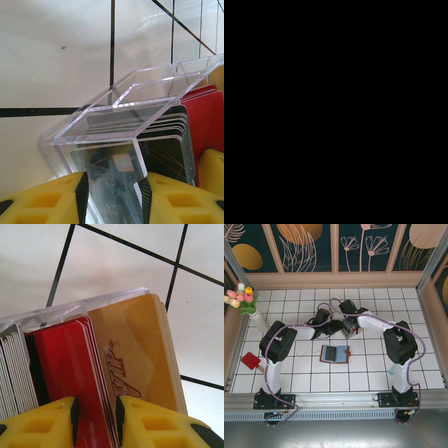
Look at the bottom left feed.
Q: To point the jaws dead-on at the red cards at (66, 378), how much should they move horizontally and vertically in the tool frame, in millimeters? Answer in a sentence.
A: Before approaching the red cards at (66, 378), the arm must first move 15mm to the left and 15mm up.
Q: tcp to the tan card at (136, 364) along the approach axis, how far
Use millimeters. Answer in a sentence.
A: To be level with the tan card at (136, 364), the gripper must still advance 7mm.
Q: does the gripper need to shift left to line up with the tan card at (136, 364)
(yes/no)
A: no
